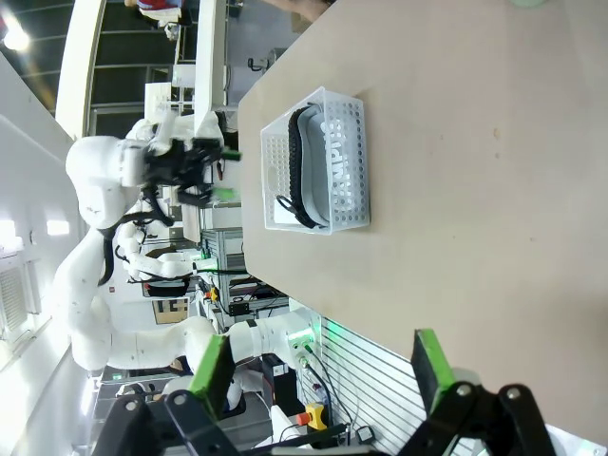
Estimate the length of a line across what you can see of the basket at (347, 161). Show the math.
Actual span ≈ 21.3 cm
Edges: (309, 94), (317, 233)
Span in pixels = √((317 - 309)² + (233 - 94)²) = 139 px
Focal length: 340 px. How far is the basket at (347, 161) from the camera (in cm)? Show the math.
Distance from the camera = focal length · actual span / span in pixels = 340 · 21.3 / 139 = 52.1 cm
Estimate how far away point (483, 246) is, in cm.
32.7
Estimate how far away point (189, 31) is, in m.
4.870
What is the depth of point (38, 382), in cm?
233.5
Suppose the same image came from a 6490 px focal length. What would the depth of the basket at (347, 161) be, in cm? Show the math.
Distance from the camera = focal length · actual span / span in pixels = 6490 · 21.3 / 139 = 994.5 cm
